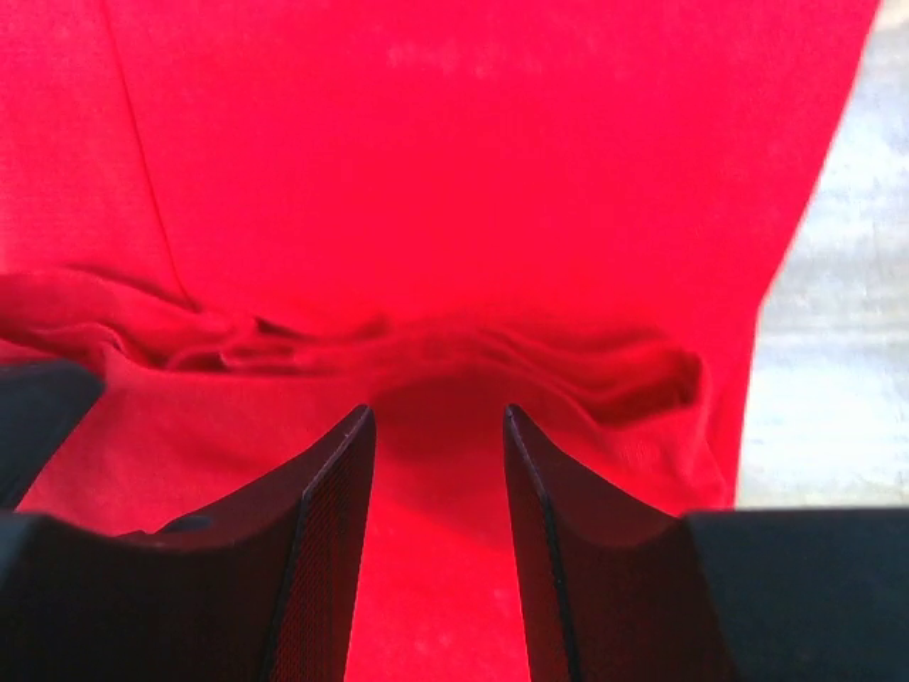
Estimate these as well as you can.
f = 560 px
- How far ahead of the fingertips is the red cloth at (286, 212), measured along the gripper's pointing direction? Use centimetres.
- 5.2 centimetres
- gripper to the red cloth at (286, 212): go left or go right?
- Left
